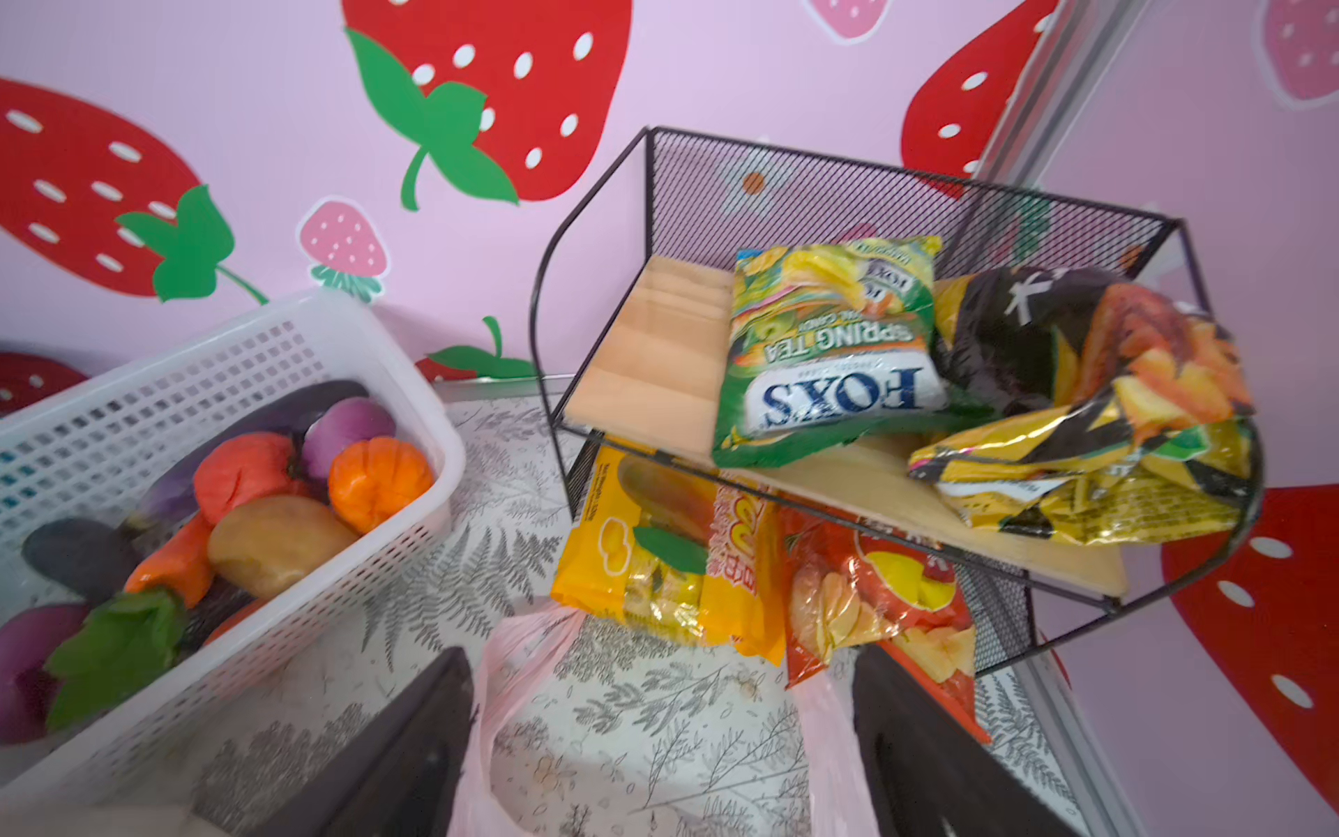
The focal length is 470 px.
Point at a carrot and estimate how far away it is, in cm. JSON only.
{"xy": [178, 568], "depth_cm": 29.3}
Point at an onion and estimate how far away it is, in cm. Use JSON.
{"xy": [356, 420], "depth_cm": 38.0}
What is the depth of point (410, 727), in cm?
7.3
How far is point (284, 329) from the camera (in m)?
0.41
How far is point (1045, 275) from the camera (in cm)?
21.5
